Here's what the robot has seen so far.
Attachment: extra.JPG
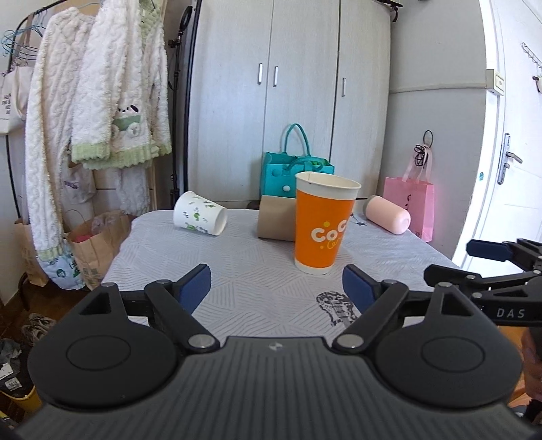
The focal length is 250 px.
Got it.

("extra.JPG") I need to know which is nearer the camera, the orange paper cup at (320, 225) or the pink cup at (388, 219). The orange paper cup.
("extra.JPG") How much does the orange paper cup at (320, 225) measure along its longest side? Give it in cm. 14.7 cm.
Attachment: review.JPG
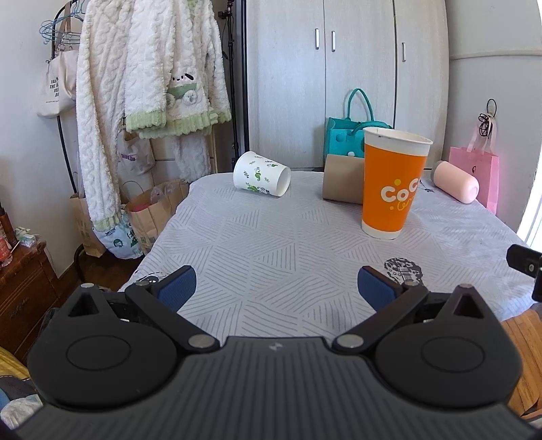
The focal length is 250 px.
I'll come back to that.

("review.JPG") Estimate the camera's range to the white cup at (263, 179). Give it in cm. 41.1 cm.
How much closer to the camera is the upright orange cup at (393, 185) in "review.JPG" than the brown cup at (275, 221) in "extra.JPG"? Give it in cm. 14.5 cm.
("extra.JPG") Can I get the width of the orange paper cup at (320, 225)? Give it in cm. 7.1 cm.
